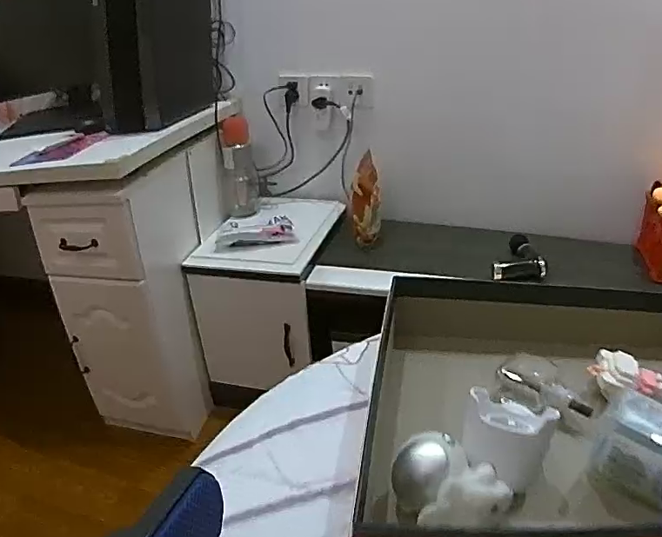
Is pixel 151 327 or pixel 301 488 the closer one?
pixel 301 488

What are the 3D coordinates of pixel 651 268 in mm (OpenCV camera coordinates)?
(765, -13, 1130)

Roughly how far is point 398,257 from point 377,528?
102.7cm

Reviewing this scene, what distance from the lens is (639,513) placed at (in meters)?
0.257

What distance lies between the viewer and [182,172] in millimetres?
1176

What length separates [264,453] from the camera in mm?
336

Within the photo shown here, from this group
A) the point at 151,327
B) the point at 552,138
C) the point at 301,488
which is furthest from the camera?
the point at 552,138

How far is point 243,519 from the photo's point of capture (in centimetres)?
28.8

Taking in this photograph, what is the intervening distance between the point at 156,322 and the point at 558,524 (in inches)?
39.54

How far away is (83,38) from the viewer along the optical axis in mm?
1240

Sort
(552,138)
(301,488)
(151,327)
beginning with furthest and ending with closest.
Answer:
(552,138), (151,327), (301,488)

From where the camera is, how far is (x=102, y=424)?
1349mm

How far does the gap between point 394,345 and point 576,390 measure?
14.6 centimetres

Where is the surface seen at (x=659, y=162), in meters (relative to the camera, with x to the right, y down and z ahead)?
(0.814, -0.291, 1.154)

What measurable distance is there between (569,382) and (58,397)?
4.961ft

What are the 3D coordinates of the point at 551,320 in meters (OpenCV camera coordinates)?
(0.177, 0.040, 0.404)

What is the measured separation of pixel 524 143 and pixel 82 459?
4.544 feet

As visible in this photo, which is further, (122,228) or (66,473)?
(66,473)

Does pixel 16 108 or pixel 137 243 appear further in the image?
pixel 16 108

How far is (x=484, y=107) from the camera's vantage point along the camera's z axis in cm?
123.4

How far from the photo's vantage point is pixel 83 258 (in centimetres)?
106.9

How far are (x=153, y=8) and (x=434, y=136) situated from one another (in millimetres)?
747

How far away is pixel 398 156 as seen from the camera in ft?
4.417
